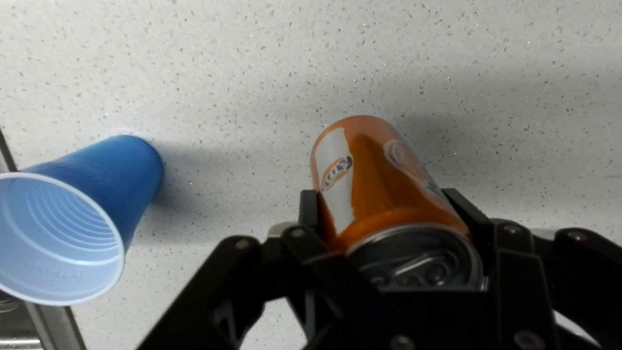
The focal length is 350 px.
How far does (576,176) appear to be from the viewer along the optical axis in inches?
12.79

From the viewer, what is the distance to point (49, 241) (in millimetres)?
251

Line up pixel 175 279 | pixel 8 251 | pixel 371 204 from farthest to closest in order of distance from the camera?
pixel 175 279 > pixel 8 251 > pixel 371 204

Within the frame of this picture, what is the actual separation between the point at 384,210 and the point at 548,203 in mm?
288

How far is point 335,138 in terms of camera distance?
185 millimetres

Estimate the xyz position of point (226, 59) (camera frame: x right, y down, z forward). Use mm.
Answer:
(-70, -88, 281)

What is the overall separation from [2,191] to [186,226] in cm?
14.7

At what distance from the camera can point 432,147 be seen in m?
0.312

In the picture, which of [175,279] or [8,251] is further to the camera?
[175,279]

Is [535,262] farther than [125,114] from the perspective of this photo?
No

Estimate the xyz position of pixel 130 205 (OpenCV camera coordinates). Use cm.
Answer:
(-12.2, 2.3, 23.6)

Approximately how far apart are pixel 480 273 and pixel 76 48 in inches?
12.44

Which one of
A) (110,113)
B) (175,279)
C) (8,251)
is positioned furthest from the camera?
(175,279)

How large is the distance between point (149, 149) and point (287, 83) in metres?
0.130

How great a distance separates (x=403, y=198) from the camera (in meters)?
0.131

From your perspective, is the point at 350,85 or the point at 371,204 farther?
the point at 350,85

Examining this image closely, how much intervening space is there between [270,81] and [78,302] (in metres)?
0.203

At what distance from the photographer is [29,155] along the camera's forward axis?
31.0 cm

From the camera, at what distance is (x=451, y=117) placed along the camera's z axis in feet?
0.990

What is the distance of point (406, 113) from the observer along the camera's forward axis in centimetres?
30.0

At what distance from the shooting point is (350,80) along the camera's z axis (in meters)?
0.289

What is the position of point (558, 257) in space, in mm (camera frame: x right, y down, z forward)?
(79, 28, 115)

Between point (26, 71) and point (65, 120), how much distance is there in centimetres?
4.4
